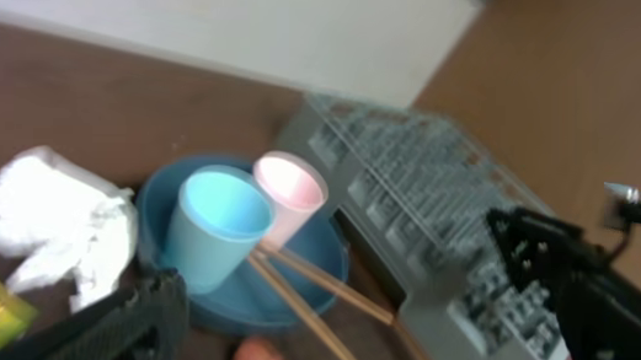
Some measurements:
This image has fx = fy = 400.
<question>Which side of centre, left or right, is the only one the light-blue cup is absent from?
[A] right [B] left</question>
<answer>[A]</answer>
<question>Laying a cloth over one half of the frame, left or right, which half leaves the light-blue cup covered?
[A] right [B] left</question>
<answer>[B]</answer>
